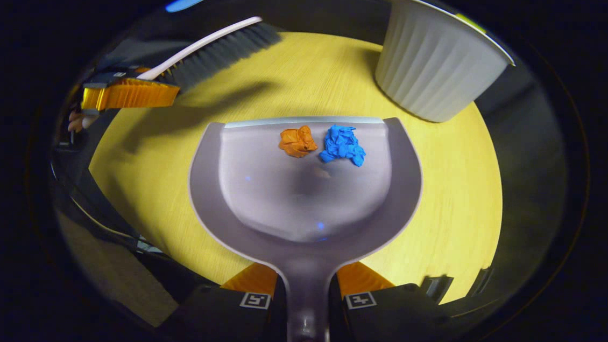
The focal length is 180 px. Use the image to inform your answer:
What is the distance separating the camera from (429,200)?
0.186 meters

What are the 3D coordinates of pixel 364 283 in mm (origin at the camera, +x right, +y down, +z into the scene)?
(37, 78, 80)

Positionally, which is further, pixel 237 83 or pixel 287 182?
pixel 237 83

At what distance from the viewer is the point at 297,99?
0.261 meters

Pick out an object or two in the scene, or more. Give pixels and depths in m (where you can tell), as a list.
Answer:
- dustpan (306,204): 0.167 m
- ribbed white garbage bin (435,65)

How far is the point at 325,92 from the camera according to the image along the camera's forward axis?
26.5 cm

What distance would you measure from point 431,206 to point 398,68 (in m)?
0.234

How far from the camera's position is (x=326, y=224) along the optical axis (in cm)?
15.8

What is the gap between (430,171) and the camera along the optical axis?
0.202 meters

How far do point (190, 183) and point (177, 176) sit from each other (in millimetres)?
125

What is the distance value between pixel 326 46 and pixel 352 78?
195 mm

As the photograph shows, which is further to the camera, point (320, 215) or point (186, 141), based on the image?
point (186, 141)

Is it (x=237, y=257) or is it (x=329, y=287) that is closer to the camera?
(x=329, y=287)

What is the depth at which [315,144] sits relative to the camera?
0.183m

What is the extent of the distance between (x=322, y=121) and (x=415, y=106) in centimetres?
16.8

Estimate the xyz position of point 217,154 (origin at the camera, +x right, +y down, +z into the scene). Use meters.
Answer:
(-0.101, -0.023, 0.181)

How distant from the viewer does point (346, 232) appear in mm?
151

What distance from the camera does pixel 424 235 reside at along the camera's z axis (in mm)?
169
